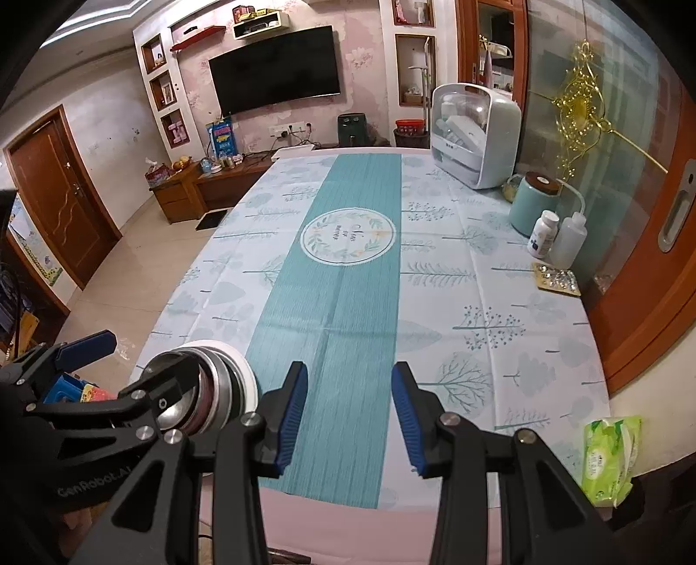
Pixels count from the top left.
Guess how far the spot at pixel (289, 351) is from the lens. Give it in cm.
39.3 cm
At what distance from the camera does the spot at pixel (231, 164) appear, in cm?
199.8 cm
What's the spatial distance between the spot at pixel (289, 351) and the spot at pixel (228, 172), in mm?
2181 mm
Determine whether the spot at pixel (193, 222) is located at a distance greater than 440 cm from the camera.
no
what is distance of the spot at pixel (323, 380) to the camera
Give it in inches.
14.1 in
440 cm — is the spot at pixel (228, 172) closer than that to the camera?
yes
